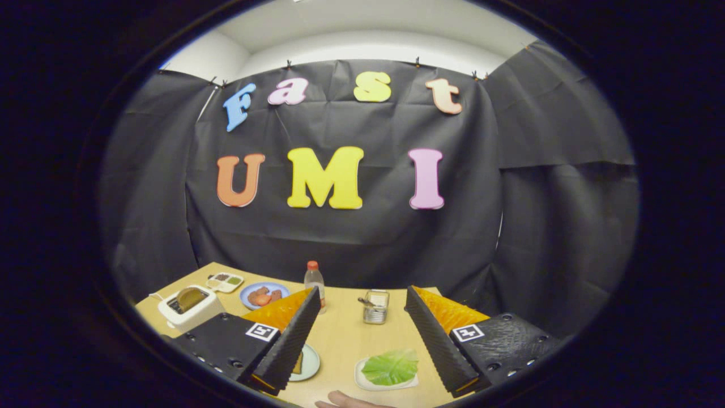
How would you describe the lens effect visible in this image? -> Circular fisheye distortion with dark borders
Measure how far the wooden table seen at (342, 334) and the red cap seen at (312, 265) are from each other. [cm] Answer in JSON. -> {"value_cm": 26.8}
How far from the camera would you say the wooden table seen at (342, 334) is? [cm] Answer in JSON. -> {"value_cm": 40.7}
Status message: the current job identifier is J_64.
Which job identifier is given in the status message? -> The job identifier given is J_64.
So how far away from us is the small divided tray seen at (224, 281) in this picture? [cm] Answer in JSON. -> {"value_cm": 53.7}
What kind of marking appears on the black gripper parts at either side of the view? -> Black-and-white square fiducial markers
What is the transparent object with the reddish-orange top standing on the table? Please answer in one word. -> Bottle
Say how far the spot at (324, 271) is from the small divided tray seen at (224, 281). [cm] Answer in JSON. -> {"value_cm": 50.1}
